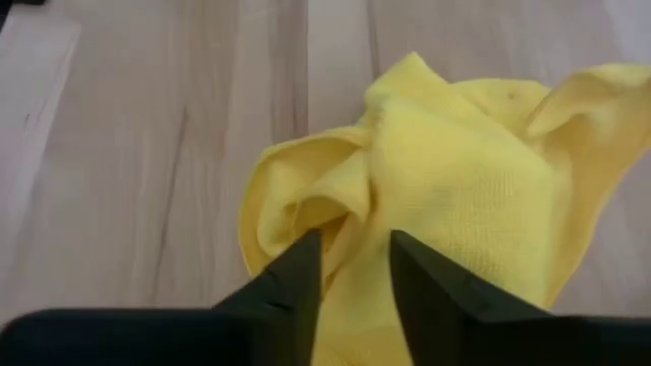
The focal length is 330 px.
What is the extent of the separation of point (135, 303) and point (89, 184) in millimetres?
66

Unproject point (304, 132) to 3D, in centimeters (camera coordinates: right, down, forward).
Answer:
(-1.3, -2.9, 18.9)

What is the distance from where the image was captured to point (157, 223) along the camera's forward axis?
0.163 meters

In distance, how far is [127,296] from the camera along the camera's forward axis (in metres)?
0.150

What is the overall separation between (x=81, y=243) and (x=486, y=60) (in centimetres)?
26.1

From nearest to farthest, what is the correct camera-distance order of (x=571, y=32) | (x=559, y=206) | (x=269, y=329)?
(x=269, y=329) → (x=559, y=206) → (x=571, y=32)

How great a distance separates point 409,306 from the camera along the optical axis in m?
0.086

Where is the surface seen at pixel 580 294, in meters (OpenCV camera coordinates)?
(0.133, 0.058, 0.172)

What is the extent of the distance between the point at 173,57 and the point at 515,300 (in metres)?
0.212

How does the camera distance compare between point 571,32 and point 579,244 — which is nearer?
point 579,244

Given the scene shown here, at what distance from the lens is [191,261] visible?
0.158 meters

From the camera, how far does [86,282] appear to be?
0.150 meters

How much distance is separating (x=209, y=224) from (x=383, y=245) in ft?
0.308

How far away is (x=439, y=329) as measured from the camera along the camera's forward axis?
0.228ft

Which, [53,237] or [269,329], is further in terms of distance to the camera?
[53,237]

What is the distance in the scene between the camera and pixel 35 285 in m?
0.148

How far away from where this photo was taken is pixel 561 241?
14.0 cm

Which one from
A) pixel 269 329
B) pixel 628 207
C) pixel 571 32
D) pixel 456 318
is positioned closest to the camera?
pixel 269 329

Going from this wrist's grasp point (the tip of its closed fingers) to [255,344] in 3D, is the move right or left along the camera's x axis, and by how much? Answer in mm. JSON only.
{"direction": "left", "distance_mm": 18}

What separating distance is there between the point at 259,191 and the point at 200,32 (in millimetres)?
132

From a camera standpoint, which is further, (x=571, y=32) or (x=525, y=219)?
(x=571, y=32)

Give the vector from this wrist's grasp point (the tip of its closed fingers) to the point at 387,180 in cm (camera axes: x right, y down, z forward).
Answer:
(1.0, -2.0, 0.6)

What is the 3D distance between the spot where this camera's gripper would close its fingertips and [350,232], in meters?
0.007

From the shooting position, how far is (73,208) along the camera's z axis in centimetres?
16.1

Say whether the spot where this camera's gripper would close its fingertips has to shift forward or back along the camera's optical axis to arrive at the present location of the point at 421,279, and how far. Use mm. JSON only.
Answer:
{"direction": "back", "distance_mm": 31}

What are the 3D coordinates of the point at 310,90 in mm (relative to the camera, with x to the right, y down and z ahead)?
(-11, -56, 199)

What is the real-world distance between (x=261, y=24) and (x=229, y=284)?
16.2 cm
